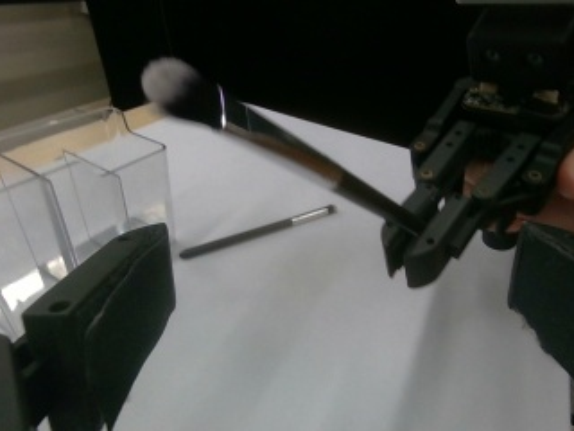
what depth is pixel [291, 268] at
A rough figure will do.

About 31 cm.

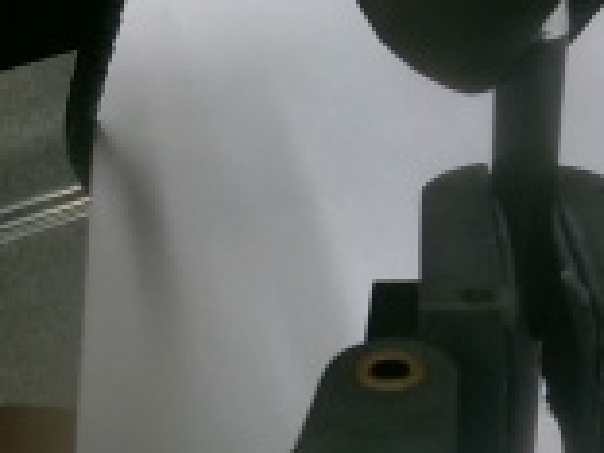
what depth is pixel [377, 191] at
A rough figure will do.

About 27 cm.

